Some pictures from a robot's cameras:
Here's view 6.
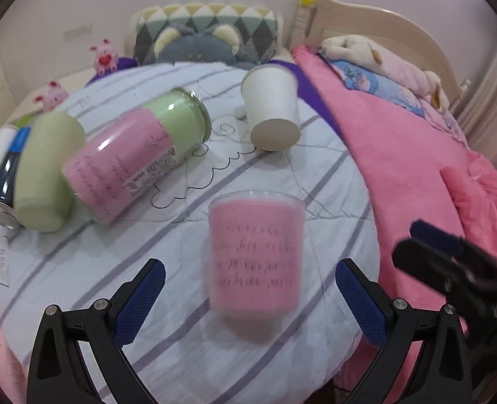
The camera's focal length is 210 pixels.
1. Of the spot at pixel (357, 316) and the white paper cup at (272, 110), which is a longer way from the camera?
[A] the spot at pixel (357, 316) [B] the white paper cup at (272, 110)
B
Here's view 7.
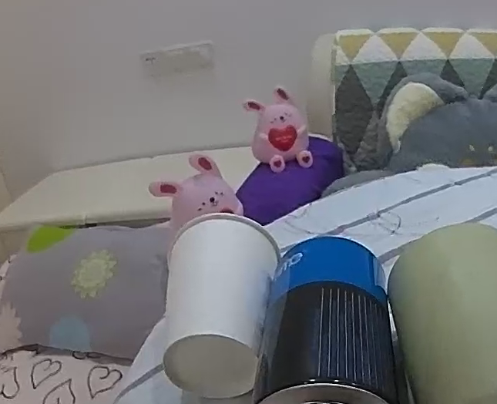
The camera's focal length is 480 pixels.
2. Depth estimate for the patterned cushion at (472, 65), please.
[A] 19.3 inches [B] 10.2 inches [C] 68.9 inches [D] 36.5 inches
D
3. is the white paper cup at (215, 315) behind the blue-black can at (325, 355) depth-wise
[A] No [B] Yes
B
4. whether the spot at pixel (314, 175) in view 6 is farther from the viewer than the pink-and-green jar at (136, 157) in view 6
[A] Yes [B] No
A
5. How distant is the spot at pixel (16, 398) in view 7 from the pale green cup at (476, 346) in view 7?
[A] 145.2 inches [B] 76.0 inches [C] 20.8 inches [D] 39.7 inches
D
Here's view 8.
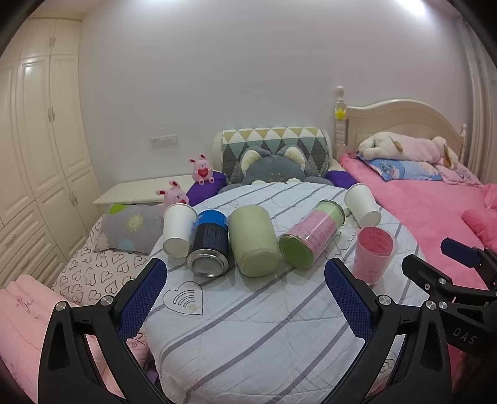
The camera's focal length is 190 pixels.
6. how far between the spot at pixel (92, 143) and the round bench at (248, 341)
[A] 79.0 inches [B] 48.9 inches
A
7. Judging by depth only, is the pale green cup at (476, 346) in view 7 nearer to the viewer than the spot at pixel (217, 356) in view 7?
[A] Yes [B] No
A
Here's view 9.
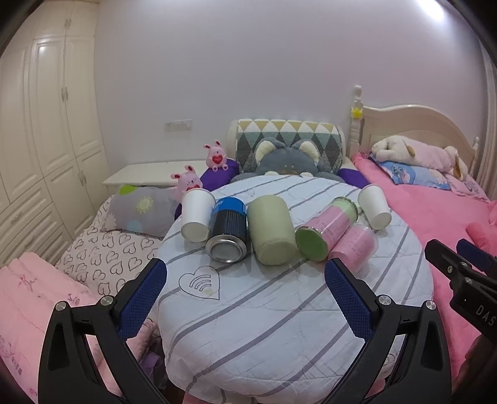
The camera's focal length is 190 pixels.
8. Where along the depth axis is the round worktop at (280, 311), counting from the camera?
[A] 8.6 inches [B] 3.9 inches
A
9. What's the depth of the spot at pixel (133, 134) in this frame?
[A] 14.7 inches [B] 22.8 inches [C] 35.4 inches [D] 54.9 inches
D
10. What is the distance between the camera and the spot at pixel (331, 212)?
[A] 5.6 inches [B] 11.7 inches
B
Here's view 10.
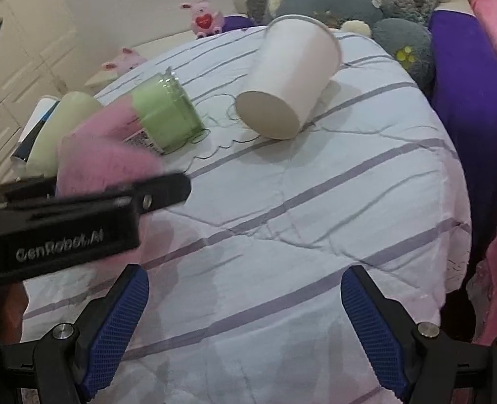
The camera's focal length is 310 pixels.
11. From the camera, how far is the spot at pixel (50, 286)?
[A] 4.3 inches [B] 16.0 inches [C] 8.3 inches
C
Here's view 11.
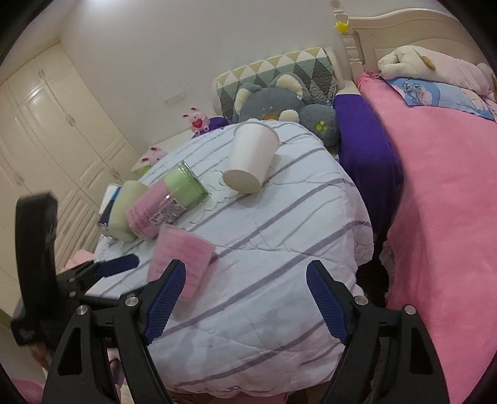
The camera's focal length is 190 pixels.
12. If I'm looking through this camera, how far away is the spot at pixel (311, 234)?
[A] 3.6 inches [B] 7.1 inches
B
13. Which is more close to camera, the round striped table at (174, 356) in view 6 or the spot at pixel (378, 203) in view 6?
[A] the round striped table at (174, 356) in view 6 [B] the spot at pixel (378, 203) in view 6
A
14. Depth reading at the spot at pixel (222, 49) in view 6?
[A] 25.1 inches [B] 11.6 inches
A
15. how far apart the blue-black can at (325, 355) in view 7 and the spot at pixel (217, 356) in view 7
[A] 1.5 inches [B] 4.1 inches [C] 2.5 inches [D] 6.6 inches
C
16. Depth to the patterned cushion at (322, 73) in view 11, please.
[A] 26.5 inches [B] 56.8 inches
A
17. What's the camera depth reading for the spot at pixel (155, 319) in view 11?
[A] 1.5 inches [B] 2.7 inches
B
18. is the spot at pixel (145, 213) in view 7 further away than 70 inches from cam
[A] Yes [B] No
B
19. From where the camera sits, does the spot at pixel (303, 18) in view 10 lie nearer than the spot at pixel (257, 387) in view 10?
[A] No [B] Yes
A
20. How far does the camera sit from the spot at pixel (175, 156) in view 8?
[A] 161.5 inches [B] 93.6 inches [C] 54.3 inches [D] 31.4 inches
C
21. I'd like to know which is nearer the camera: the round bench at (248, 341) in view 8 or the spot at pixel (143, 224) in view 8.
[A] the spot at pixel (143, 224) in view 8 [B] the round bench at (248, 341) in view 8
B
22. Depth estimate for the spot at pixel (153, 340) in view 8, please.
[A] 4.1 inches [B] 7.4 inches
B
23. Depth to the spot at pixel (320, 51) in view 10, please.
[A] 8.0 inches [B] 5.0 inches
A
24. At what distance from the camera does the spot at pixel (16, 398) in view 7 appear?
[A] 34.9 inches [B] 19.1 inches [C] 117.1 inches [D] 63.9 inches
A
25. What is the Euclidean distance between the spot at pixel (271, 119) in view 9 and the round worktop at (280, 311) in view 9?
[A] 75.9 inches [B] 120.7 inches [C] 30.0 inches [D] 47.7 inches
D
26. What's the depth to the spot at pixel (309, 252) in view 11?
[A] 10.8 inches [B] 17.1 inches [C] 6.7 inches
C
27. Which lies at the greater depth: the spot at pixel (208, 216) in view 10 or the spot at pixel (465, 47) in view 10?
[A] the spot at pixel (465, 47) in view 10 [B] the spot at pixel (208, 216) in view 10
A
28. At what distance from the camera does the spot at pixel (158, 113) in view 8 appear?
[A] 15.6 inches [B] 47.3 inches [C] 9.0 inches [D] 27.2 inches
B
